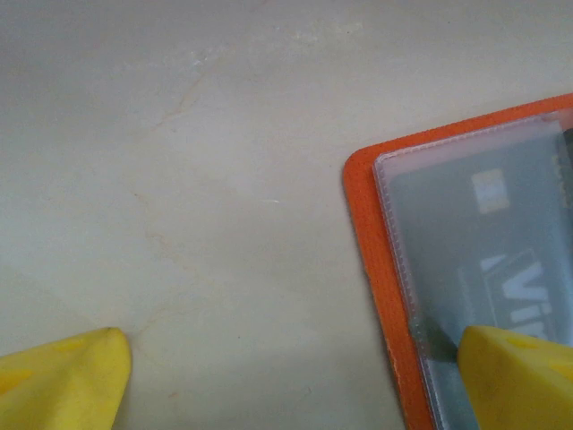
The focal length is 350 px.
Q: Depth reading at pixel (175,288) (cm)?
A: About 9.6 cm.
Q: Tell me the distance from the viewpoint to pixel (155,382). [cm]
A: Roughly 9.5 cm from the viewpoint.
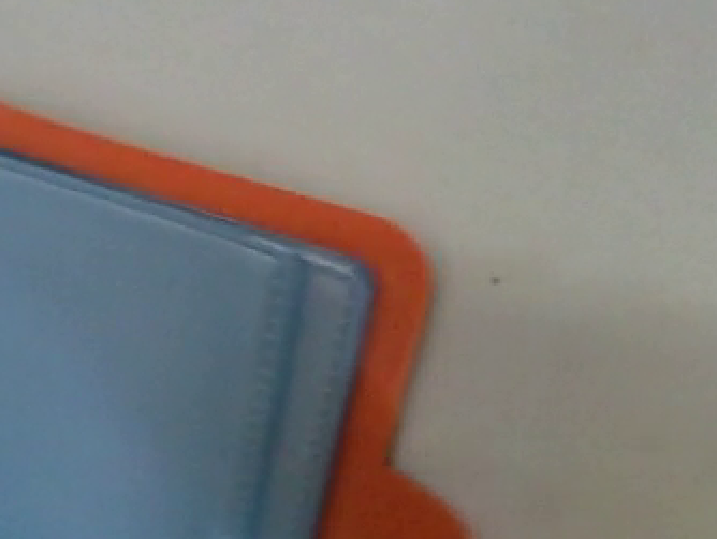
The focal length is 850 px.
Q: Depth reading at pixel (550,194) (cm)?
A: About 9.1 cm.
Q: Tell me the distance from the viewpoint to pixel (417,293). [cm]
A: Roughly 9.6 cm from the viewpoint.
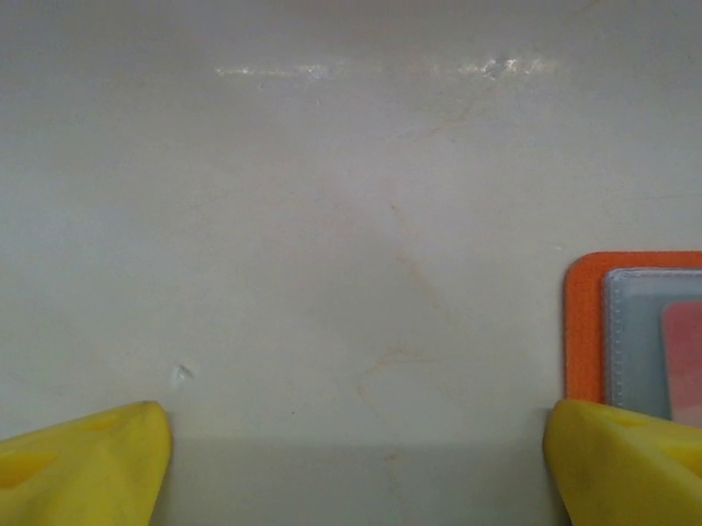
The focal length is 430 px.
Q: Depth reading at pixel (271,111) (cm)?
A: About 9.9 cm.
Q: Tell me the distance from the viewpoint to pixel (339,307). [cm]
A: Roughly 9.6 cm from the viewpoint.
